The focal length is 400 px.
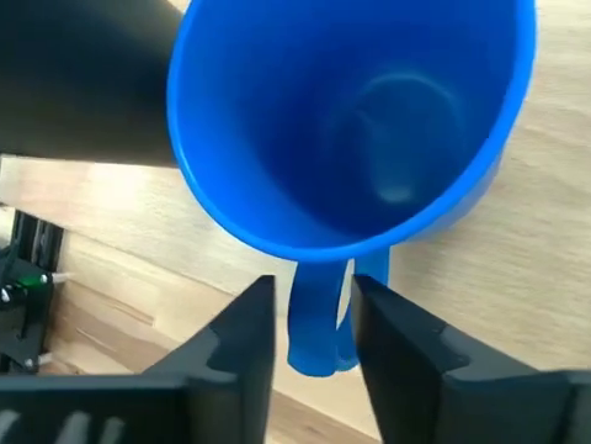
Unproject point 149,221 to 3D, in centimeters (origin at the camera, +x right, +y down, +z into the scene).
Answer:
(-8.5, 0.0, 22.9)

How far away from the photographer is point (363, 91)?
153 millimetres

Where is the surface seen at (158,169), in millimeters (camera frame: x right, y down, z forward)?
(-80, -30, 227)

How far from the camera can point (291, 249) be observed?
0.269 ft

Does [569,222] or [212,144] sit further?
[569,222]

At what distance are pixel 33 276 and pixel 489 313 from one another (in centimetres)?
50.2

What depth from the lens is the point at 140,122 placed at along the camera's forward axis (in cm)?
13.5

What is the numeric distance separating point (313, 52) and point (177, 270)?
0.141 meters

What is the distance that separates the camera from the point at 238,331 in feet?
0.235

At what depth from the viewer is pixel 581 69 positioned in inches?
5.70

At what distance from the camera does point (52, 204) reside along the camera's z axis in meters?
0.269

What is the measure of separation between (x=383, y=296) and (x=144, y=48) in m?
0.103

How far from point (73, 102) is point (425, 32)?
0.106 meters

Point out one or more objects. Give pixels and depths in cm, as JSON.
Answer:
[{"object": "blue mug", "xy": [358, 112], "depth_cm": 15.6}]

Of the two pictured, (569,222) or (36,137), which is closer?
(36,137)

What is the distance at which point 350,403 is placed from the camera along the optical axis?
327 mm

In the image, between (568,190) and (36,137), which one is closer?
(36,137)

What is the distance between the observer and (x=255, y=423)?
0.072m
